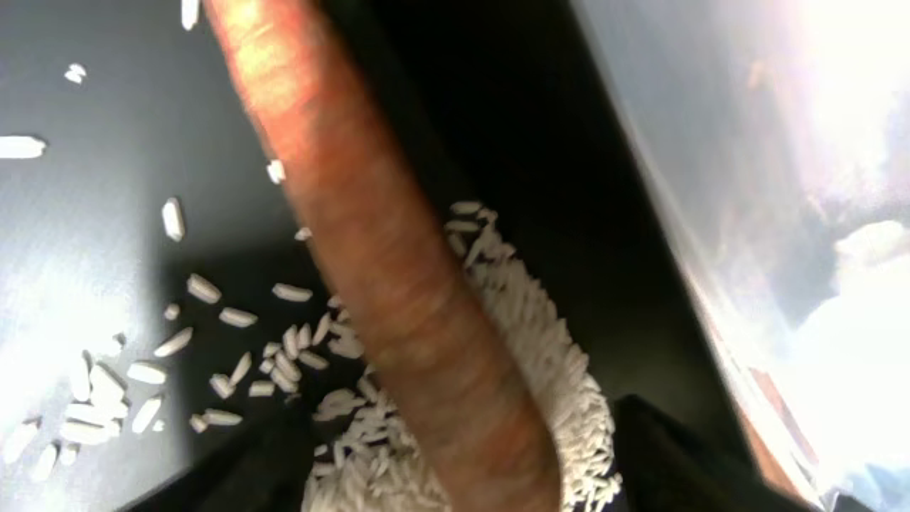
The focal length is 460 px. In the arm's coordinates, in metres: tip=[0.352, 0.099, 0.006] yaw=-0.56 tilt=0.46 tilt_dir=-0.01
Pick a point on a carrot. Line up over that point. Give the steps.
Carrot: at (437, 353)
Where the gripper would land: (453, 420)
Error right in the image ~ -0.007 m
Error up in the image ~ 0.020 m
Image right, in the arm's axes = (cos(yaw), sin(yaw)) = (cos(-0.56), sin(-0.56)) = (0.847, -0.531)
Image up, in the arm's axes = (-sin(yaw), cos(yaw)) = (0.531, 0.847)
Move = error right * image right + error up * image up = -0.007 * (0.847, -0.531) + 0.020 * (0.531, 0.847) = (0.005, 0.021) m
Target = tip + move = (0.352, 0.099) + (0.005, 0.021) = (0.357, 0.120) m
Length of the move = sqrt(0.005**2 + 0.021**2) = 0.022 m
Lined up to begin with (within 0.02 m)? 0.022 >= 0.02, so no
